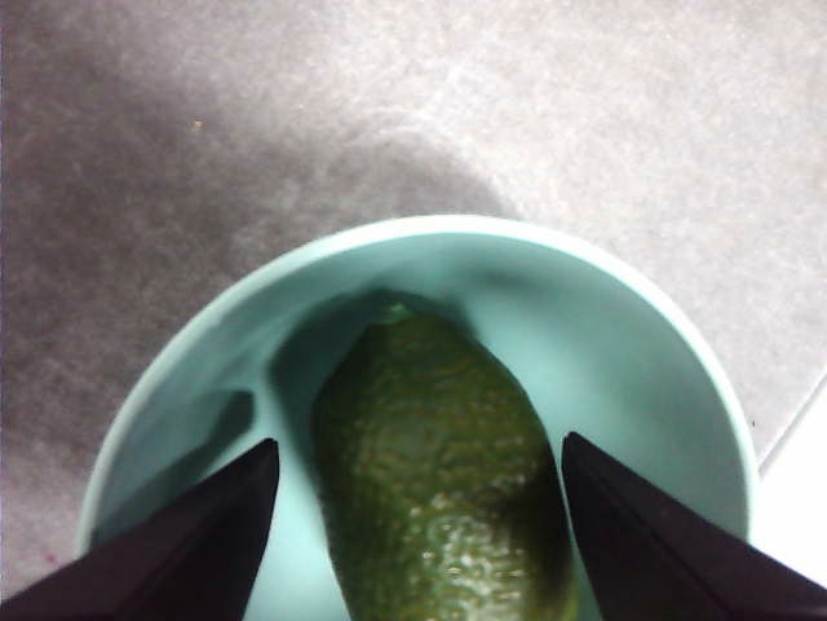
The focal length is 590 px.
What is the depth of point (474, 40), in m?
0.154
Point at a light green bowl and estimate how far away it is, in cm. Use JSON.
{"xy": [613, 365], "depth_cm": 13.1}
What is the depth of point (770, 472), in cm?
18.0
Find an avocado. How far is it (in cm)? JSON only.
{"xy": [441, 488], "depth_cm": 9.8}
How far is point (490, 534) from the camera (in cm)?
9.7
